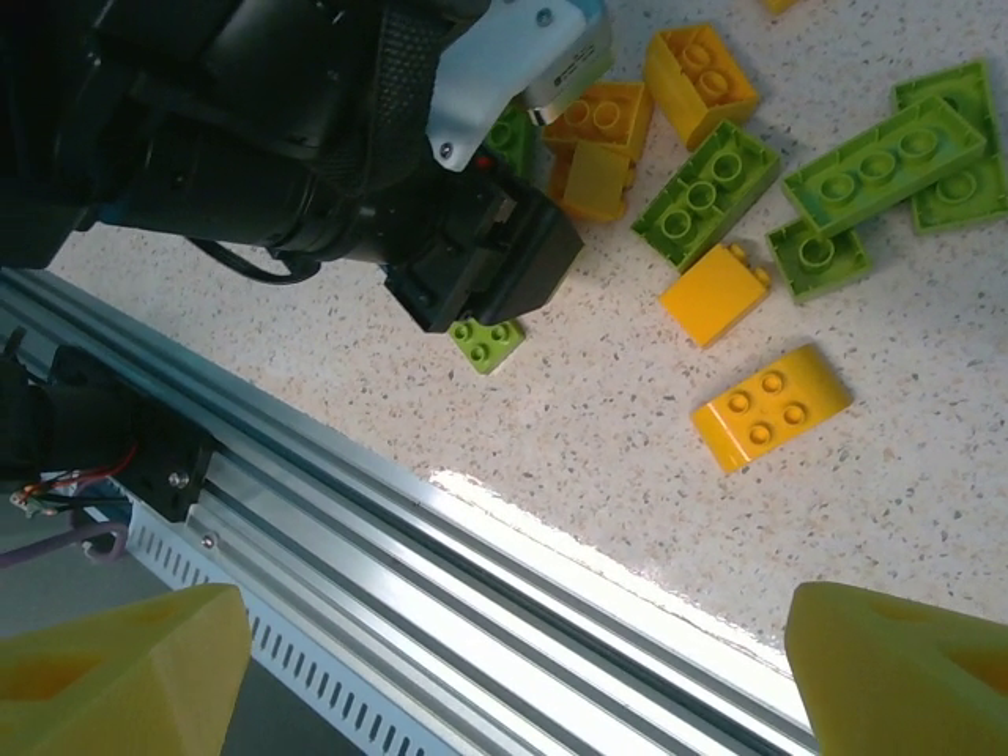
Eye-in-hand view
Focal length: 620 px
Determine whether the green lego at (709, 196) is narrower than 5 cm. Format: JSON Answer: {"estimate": true}
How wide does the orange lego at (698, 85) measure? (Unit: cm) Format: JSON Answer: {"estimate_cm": 4}
